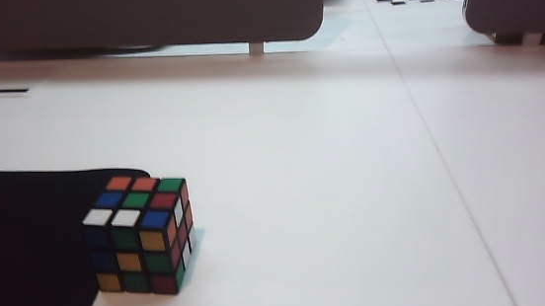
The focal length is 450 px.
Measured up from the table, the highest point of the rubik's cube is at 0.059 m.
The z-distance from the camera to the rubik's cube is 0.281 m.
